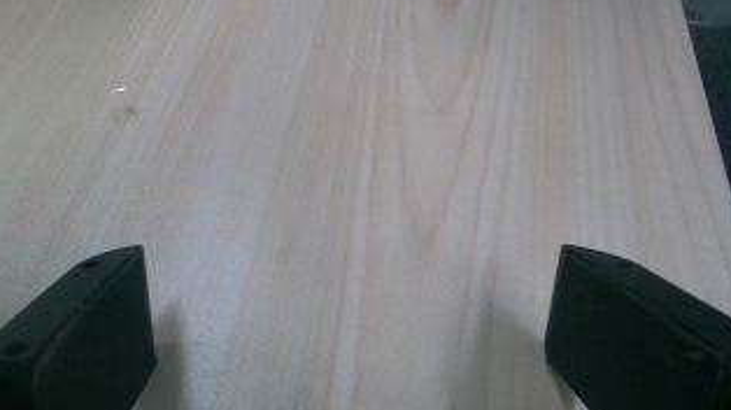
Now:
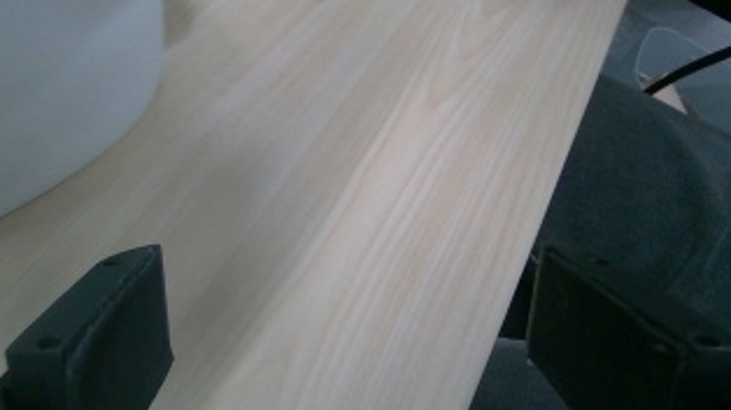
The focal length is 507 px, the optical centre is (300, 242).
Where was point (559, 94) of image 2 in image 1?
[644, 104]
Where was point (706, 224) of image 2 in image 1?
out of view
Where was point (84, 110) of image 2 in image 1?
out of view
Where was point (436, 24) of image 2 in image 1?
[363, 70]
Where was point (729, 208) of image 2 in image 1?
out of view
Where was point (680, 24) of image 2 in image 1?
out of view
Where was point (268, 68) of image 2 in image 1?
hidden
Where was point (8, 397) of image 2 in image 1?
on the gripper
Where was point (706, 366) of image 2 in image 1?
on the gripper
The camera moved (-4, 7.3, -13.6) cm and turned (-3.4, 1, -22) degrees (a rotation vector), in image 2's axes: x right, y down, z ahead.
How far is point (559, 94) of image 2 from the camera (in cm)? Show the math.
Same point in image 1: (644, 104)
Lens distortion: small
With the camera's turn undone = (644, 104) rotated by (3.4, -1, 22) degrees = (667, 212)
Parallax in y = 212 - 94 = 118 px
Pixels from centre = 212 - 242 = -30 px
Depth = (focal length × move down - pixels from centre × move ahead) / parallax = (507 × 7.3 - (-30) × (-13.6)) / 118 = (3701.1 - 408) / 118 = 3293.1 / 118 = 27.9 cm
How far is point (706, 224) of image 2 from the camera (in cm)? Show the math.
Same point in image 1: out of view, so can't triangulate
Estimated depth ≈ 33.6 cm
